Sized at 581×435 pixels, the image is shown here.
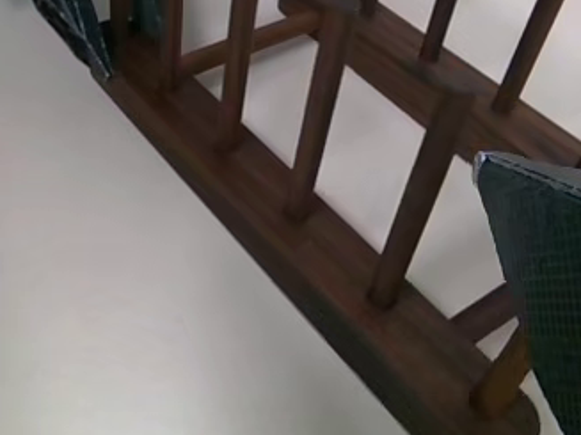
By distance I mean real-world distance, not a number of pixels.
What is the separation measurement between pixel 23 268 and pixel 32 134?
0.206 ft

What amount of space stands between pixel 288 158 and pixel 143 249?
0.228ft

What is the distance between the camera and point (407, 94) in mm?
301

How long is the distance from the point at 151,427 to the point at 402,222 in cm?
9.5

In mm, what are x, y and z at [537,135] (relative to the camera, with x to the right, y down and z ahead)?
(93, -32, 284)

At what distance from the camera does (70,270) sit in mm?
238

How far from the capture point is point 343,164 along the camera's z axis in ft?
0.920

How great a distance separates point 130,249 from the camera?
246mm

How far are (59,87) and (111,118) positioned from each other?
2.9cm

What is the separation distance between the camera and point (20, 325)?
225mm

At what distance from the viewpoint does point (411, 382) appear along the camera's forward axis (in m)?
0.214

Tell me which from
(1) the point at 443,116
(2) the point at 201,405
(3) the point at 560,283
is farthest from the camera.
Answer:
(2) the point at 201,405

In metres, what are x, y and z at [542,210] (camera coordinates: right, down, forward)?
(0.031, -0.001, 0.093)

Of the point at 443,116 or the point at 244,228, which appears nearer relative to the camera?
the point at 443,116

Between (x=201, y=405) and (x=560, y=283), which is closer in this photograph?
(x=560, y=283)

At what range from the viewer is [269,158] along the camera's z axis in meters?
0.265

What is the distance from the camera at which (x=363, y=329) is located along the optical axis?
0.731 feet

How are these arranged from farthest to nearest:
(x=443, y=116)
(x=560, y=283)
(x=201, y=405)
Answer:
(x=201, y=405)
(x=443, y=116)
(x=560, y=283)

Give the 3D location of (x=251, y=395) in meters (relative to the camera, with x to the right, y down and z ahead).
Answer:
(-0.013, 0.054, 0.221)

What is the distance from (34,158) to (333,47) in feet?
0.432

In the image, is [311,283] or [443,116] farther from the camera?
[311,283]

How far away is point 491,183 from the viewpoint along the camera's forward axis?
0.108 meters

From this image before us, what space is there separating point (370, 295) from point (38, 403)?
107 mm
